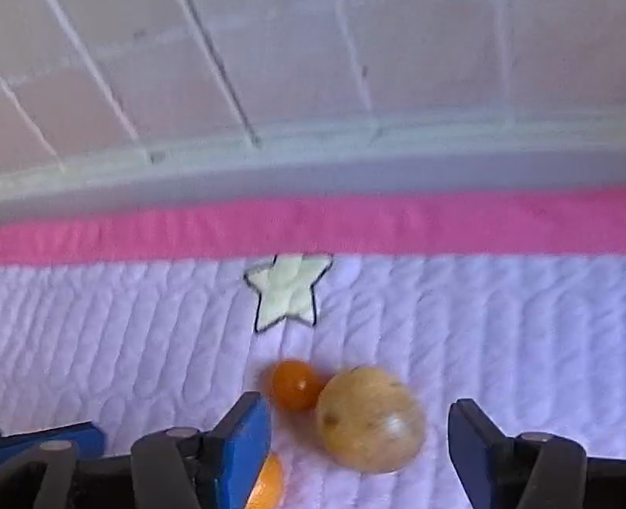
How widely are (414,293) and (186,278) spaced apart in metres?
0.122

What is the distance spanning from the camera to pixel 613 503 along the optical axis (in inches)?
3.30

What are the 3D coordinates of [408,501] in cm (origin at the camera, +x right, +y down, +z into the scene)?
(3.7, 9.8, 21.6)

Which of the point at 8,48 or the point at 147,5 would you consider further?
the point at 8,48

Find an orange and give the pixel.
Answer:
[257, 492]

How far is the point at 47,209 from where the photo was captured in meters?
0.392

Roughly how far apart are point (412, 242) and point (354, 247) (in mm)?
29

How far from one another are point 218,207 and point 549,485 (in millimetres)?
277

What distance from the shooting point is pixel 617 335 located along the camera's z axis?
225mm

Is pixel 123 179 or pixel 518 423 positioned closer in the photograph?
pixel 518 423

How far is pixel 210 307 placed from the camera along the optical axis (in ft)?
0.962

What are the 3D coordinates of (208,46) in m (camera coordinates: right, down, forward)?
(-0.055, -0.108, 0.288)

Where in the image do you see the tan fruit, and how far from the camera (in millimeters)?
(372, 420), 210 millimeters

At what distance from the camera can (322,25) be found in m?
0.266

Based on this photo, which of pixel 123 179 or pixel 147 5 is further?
pixel 123 179

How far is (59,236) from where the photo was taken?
1.179 feet

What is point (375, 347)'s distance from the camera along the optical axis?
0.258 metres

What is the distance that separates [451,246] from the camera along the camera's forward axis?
0.274 m

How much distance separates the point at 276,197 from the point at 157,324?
97 millimetres

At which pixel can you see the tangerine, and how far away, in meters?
(296, 383), 0.248 meters
